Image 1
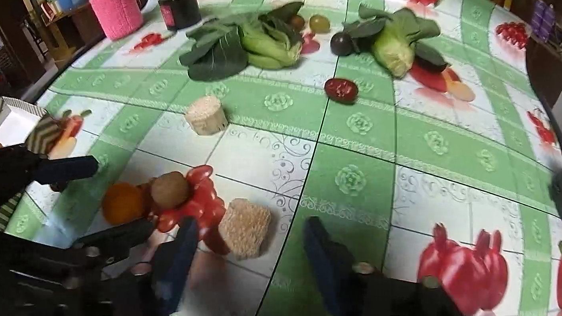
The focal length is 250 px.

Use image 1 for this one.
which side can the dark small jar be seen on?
Left
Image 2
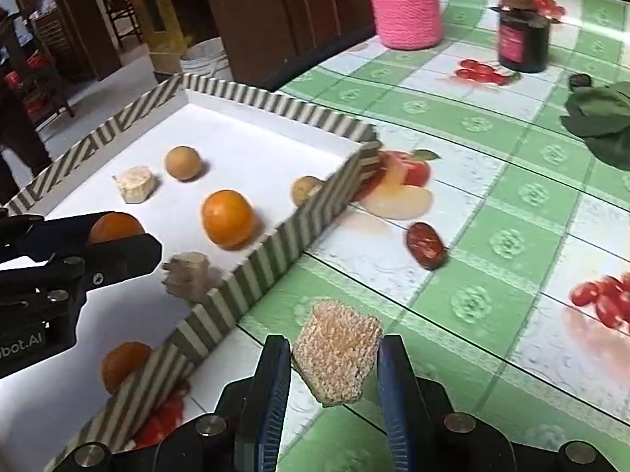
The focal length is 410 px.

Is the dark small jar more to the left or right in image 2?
Right
